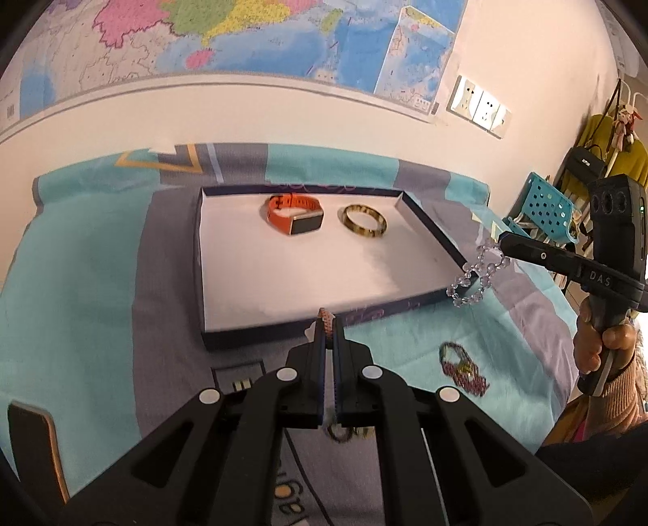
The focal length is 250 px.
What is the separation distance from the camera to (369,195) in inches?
13.95

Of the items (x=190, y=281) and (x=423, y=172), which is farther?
(x=423, y=172)

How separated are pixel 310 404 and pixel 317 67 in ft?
1.293

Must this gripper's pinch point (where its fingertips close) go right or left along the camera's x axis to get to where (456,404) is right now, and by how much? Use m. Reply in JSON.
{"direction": "right", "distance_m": 0.040}

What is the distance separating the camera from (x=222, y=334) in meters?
0.150

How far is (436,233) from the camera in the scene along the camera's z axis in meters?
0.323

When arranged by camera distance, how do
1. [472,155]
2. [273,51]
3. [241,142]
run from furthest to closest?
[472,155]
[241,142]
[273,51]

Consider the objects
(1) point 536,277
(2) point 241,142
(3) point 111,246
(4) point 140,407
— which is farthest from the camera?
(1) point 536,277

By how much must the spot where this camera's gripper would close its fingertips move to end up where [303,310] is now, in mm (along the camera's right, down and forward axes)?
(-20, 8, 80)

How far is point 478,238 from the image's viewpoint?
40.0 centimetres

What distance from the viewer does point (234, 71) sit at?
0.250 metres

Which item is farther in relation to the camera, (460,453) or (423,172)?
(423,172)

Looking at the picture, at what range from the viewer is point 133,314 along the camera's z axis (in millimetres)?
159

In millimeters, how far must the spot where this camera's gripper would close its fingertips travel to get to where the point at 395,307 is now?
106

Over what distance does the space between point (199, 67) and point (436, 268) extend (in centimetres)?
42.2

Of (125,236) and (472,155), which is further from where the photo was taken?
(472,155)

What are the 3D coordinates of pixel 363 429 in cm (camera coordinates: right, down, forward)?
(2.7, 12.2, 14.9)

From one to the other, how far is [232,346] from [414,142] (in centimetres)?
47.7

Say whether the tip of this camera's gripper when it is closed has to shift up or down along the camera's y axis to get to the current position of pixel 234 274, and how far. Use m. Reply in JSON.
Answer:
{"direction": "up", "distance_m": 0.022}

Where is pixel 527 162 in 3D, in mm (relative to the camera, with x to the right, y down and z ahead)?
(702, -347, 607)

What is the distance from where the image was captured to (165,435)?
46mm

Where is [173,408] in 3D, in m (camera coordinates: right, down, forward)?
(-0.104, 0.100, 0.123)

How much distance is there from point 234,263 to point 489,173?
2.367ft

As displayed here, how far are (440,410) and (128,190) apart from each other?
420 millimetres

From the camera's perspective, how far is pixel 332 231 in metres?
0.298

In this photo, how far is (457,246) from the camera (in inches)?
14.04
